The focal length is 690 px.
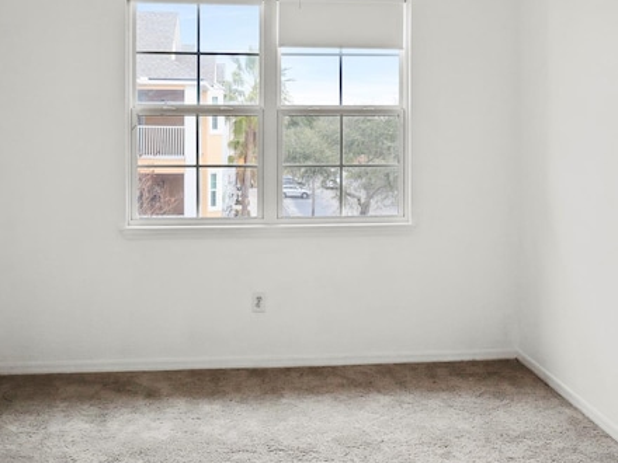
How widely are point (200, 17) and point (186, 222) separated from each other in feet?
3.90

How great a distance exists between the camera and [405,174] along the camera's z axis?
416 cm

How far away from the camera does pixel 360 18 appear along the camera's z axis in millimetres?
4102

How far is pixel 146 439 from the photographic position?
2.97m

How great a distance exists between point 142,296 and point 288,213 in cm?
98

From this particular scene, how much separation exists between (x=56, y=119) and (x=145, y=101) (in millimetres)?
496

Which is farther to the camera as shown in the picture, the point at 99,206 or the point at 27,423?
the point at 99,206

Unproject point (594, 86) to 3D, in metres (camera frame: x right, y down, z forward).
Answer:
(1.29, -0.66, 3.13)

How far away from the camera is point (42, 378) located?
389cm

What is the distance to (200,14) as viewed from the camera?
13.3ft

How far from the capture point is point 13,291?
3.96m

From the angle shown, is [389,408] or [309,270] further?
[309,270]

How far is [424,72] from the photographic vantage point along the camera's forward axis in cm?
409

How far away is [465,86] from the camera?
412cm

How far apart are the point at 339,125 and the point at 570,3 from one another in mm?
1426

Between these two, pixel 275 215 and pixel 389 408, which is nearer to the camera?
pixel 389 408

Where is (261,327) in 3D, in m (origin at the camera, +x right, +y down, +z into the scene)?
(-0.28, 0.57, 4.09)

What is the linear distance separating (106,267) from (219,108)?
112 cm

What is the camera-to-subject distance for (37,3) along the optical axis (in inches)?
154

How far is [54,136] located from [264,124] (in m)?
1.18

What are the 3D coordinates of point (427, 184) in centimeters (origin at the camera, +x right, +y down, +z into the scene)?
(71, -28, 412)
